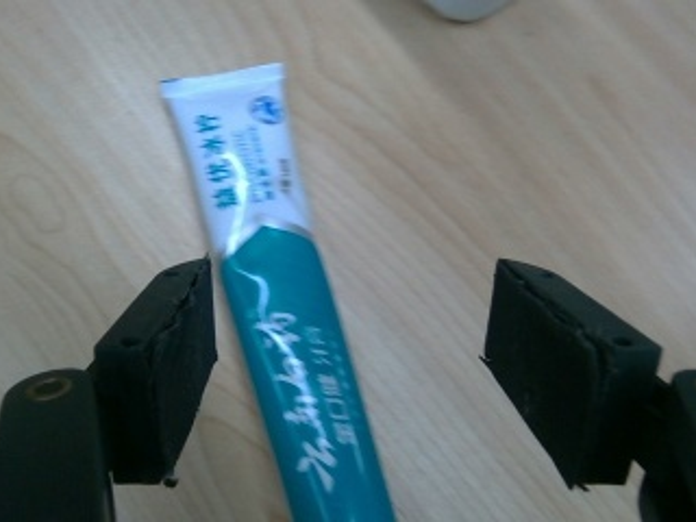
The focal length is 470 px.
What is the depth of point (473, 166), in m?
0.20
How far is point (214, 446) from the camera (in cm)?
15.3
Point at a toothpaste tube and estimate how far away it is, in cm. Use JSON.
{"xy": [227, 105], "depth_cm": 17.1}
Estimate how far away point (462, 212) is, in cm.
19.0
